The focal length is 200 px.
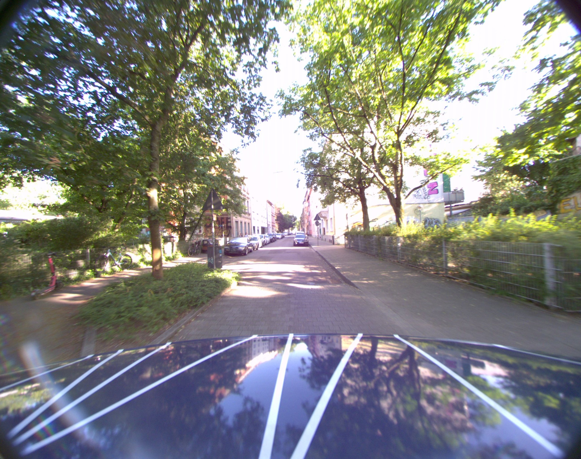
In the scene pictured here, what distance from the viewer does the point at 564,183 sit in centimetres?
1103

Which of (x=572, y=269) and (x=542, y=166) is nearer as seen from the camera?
(x=572, y=269)

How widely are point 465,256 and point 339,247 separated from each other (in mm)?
13977

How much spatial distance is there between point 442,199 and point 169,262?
25.0 metres

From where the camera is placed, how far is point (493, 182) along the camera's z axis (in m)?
19.0

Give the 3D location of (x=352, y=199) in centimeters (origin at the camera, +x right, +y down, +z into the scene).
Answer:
(522, -282, 1766)

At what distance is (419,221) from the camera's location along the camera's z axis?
20.9 meters

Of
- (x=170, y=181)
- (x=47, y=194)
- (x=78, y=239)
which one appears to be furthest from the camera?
(x=47, y=194)

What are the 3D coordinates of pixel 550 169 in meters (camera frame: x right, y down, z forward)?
(15.11, -3.66, 11.92)

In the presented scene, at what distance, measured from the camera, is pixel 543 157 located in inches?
718

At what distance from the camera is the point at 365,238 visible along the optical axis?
39.5 ft

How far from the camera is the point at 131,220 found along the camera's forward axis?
479 inches

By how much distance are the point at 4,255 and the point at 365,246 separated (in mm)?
14746

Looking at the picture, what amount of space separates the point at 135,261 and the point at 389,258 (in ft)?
42.3

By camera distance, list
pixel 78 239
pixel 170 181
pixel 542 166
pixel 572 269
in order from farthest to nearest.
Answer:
pixel 542 166
pixel 78 239
pixel 170 181
pixel 572 269

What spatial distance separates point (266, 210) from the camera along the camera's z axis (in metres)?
55.7

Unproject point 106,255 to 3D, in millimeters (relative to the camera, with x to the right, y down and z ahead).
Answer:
(-7755, 971, 8526)

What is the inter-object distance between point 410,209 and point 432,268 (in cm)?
1582

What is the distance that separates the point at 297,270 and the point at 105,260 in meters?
8.07

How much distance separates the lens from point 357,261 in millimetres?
10425

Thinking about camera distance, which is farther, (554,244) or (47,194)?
(47,194)

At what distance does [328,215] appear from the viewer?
2547 centimetres

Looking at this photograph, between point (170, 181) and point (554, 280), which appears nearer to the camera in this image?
point (554, 280)
